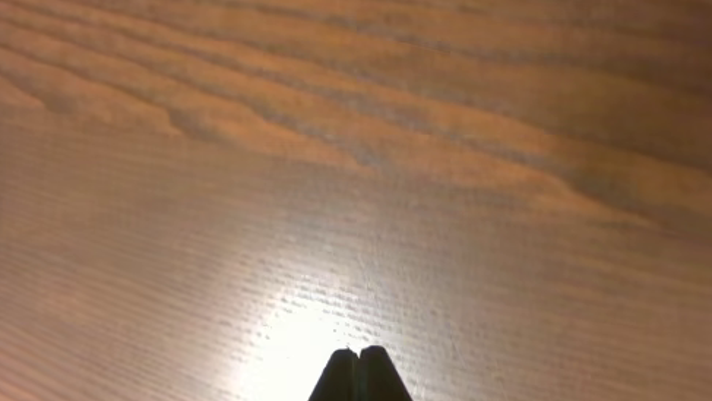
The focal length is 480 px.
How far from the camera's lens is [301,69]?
204 millimetres

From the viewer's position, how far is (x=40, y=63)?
0.817 feet

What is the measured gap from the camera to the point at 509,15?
179 millimetres

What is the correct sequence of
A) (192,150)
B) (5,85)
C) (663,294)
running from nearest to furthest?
(663,294), (192,150), (5,85)

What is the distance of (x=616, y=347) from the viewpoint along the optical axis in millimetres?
172

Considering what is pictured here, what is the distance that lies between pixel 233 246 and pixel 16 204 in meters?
0.138

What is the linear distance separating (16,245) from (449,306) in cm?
23.8

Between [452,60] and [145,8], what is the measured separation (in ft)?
0.492

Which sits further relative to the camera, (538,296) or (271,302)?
(271,302)

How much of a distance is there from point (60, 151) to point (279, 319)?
0.490 ft

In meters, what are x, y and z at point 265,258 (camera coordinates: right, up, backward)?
(-0.041, -0.026, -0.214)

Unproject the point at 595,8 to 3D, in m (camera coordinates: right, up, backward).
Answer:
(0.086, 0.069, -0.170)

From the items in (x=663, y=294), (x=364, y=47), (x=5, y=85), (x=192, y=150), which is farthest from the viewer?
(x=5, y=85)

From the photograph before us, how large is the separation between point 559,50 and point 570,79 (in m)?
0.012

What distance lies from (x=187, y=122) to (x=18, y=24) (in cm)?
12.1

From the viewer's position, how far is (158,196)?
0.230 metres

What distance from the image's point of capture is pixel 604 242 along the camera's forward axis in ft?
0.564

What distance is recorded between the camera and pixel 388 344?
0.198 meters

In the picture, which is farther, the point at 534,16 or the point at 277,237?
the point at 277,237

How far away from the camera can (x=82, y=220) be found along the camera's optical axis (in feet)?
0.803

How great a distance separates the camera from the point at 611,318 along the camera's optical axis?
0.172 m

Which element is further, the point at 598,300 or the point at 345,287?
the point at 345,287

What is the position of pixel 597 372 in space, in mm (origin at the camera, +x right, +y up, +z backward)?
(89, -64, -174)
